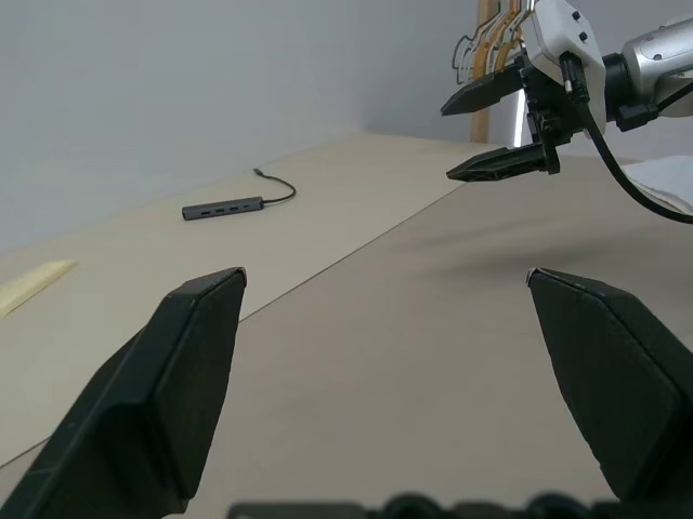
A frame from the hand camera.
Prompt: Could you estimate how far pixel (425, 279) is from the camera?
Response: It's about 404 millimeters away.

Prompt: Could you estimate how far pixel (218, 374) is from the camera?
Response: It's about 82 millimeters away.

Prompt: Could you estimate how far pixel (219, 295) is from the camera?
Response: It's about 84 millimeters away.

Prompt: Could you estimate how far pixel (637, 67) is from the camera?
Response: It's about 292 millimeters away.

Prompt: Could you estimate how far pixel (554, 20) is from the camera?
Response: It's about 264 millimeters away.

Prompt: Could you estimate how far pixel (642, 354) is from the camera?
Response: It's about 65 millimeters away.

